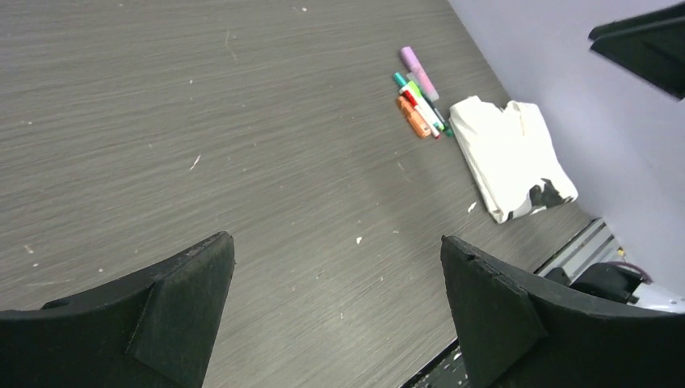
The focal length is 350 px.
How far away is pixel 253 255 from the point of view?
16.93 inches

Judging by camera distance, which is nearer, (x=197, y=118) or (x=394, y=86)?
(x=197, y=118)

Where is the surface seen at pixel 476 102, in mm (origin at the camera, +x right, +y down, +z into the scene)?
(252, -177, 655)

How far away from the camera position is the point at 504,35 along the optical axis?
2.495 ft

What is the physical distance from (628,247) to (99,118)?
962 mm

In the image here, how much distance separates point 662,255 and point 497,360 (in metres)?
0.831

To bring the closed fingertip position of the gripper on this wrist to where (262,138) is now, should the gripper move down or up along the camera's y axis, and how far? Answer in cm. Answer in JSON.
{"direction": "up", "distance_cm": 9.9}

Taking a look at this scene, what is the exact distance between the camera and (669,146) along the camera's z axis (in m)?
0.610

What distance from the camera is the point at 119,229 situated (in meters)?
0.383

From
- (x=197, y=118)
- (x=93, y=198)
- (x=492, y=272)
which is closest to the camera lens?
(x=492, y=272)

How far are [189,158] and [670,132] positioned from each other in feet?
2.578

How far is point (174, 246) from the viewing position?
39.9 centimetres

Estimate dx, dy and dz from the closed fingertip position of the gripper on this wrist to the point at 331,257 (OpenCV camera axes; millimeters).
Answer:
(-12, 64, 321)

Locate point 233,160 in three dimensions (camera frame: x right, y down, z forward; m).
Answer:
(-0.145, -0.047, 0.463)

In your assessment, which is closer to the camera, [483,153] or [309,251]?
[309,251]

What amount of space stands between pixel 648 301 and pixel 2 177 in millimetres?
755

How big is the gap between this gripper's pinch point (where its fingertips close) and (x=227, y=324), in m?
0.302

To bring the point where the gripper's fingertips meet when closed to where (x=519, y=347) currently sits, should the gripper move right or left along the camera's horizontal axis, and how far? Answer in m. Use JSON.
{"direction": "right", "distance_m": 0.044}

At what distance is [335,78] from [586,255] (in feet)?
1.937

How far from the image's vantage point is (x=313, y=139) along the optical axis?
0.524 m

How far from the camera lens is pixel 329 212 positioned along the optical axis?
19.36 inches

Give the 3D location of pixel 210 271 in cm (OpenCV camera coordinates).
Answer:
(-4.5, 2.6, 12.0)

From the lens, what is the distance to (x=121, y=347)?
0.073m

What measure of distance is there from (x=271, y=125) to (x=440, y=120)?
0.316m

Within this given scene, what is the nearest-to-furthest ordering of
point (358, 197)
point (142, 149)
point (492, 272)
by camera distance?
point (492, 272)
point (142, 149)
point (358, 197)

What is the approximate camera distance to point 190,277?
0.344ft

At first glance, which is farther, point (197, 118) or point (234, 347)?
point (197, 118)
